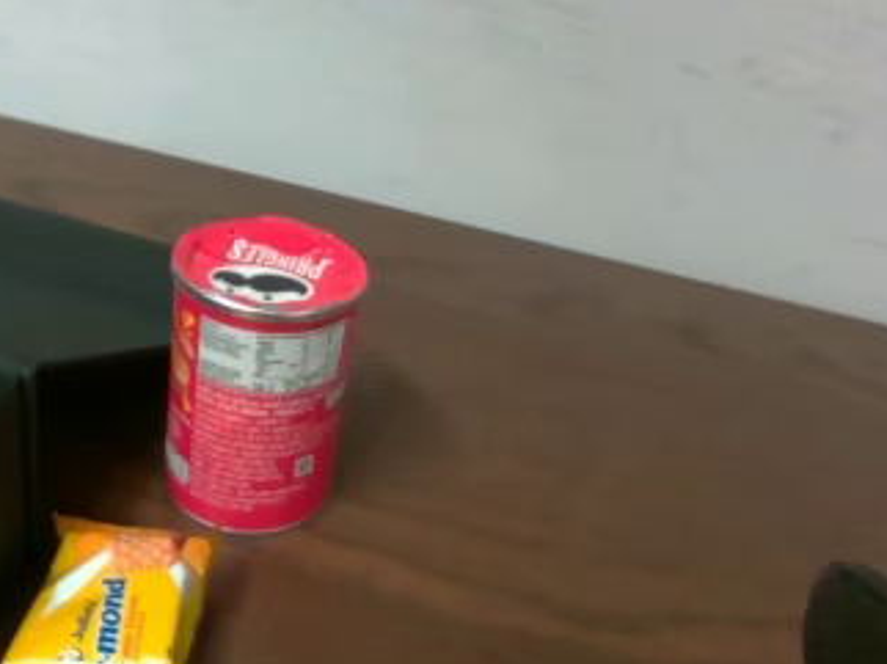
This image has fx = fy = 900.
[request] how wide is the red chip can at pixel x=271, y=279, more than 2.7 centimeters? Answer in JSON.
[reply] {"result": true}
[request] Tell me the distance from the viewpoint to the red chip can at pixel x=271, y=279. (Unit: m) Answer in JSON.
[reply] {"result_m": 0.31}
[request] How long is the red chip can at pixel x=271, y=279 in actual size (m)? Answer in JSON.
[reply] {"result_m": 0.12}
